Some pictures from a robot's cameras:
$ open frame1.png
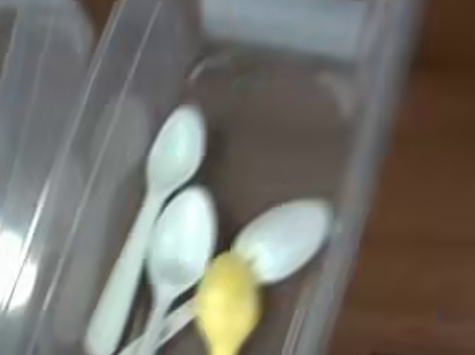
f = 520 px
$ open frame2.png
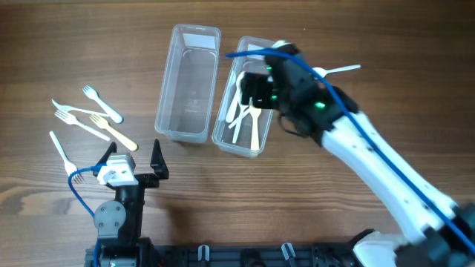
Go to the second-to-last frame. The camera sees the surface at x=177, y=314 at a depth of thirty-one centimetres.
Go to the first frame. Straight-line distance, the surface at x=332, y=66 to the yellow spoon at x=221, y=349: eighteen centimetres.
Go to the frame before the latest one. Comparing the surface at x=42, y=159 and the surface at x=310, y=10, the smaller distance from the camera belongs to the surface at x=310, y=10.
